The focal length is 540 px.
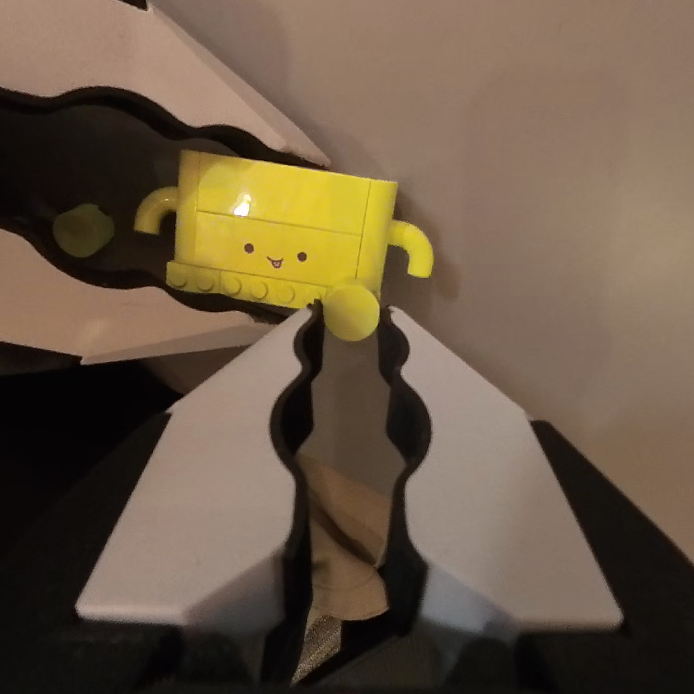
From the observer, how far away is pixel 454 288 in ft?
0.661

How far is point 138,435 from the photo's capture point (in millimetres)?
90

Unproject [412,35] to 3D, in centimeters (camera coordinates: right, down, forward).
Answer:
(2.0, -9.4, 16.5)

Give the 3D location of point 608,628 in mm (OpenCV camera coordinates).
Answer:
(31, 33, 62)

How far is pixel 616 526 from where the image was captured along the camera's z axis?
0.241 ft

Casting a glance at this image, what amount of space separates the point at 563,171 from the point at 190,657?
6.93 inches

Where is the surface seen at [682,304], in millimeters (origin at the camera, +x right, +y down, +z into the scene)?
(124, -15, 197)

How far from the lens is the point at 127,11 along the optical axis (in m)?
0.121

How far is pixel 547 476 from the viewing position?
8.2 centimetres

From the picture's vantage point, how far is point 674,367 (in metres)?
0.209

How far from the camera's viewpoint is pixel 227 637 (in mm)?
66

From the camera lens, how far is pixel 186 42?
0.130 m

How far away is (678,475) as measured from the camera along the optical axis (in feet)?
0.764
